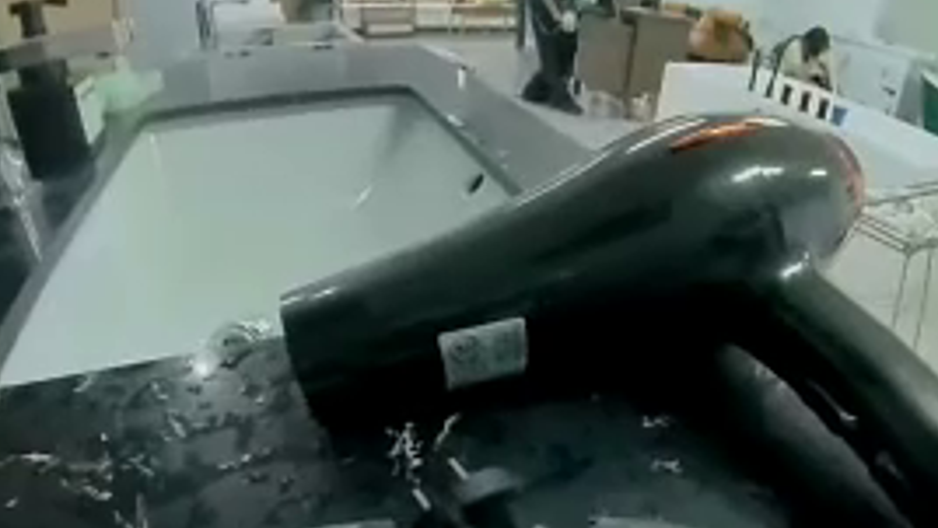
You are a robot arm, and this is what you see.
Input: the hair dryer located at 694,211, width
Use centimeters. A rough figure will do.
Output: 6cm or so.
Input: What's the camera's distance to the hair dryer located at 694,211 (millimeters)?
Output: Maybe 164mm.
